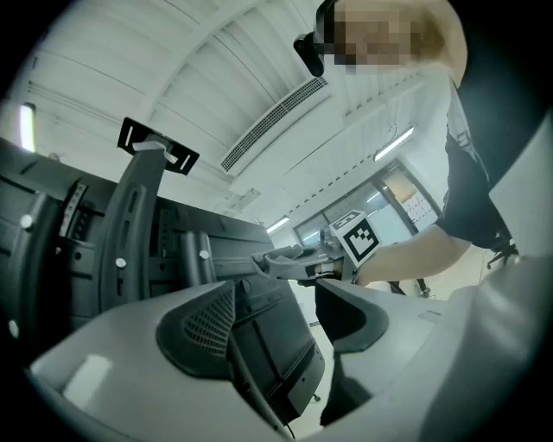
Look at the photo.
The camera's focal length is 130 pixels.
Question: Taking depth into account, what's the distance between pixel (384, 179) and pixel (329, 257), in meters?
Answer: 3.89 metres.

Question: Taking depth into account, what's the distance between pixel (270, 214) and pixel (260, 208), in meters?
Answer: 0.52 metres.

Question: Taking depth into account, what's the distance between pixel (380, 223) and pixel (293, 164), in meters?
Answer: 2.75 metres.

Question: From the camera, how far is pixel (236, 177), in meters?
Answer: 1.51 metres.

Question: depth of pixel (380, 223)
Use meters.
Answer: 2.74 metres.

